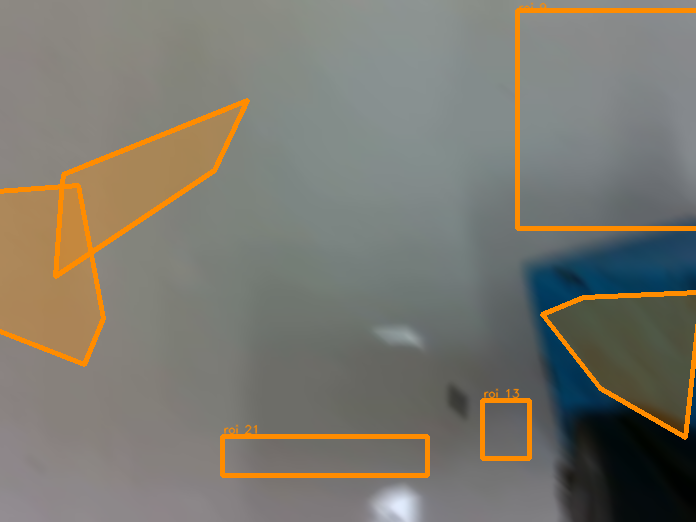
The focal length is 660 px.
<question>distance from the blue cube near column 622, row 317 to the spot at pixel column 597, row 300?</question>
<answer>Approximately 8 mm</answer>
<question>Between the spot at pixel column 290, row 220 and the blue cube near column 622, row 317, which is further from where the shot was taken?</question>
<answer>The spot at pixel column 290, row 220</answer>
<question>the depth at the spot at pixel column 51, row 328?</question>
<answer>Approximately 129 mm</answer>
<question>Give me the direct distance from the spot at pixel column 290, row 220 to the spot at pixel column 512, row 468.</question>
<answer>Approximately 76 mm</answer>
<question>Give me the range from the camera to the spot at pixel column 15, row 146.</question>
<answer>Approximately 128 mm</answer>
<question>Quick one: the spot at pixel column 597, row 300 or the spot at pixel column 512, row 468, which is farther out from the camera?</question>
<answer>The spot at pixel column 512, row 468</answer>
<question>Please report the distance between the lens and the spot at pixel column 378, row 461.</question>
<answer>Approximately 146 mm</answer>
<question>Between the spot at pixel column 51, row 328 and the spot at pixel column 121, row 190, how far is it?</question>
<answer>Approximately 30 mm</answer>
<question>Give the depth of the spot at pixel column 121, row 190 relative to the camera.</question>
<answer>Approximately 132 mm</answer>
